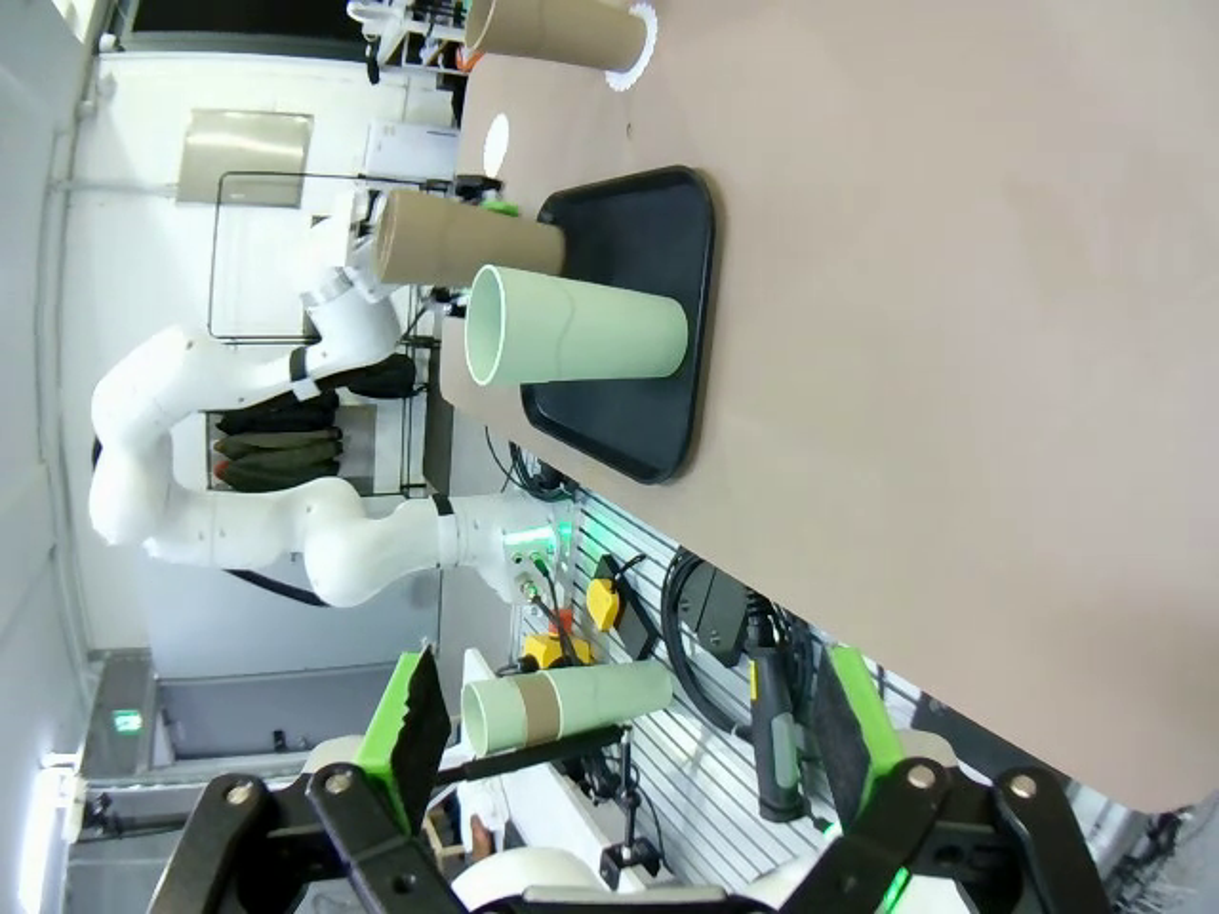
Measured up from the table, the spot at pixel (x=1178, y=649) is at 0.0 centimetres.
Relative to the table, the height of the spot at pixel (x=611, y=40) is 3.5 centimetres.
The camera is 32.5 centimetres above the table.
